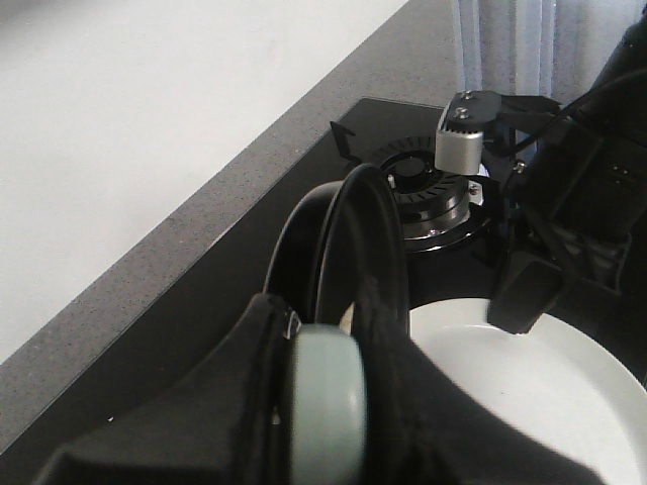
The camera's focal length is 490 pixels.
**Say the depth of the pan @ (354, 244). Use cm. Round it. Leave out the unit.**
24

**what depth is pixel (153, 247) at
Use cm. Round it. Leave out the unit.**
60

**nearer the camera? pixel (123, 418) or pixel (572, 267)**
pixel (123, 418)

**So how far away from us is pixel (283, 401) in this picture in cm? Round it. Leave out the unit.**
9

**So is pixel (10, 358) further from the camera than 30 cm, would you say? (Y/N)**
Y.

